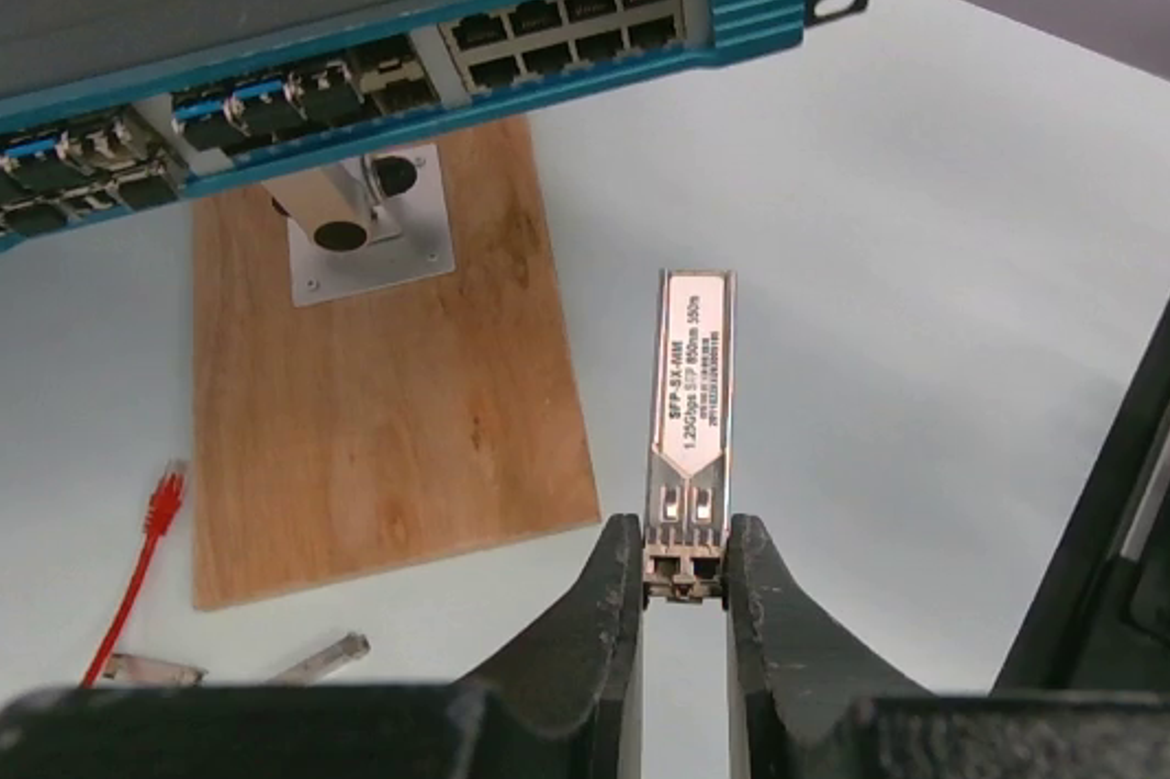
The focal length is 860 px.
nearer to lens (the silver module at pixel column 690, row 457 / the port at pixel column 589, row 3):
silver module
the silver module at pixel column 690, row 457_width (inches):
0.5
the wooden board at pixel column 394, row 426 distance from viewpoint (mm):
485
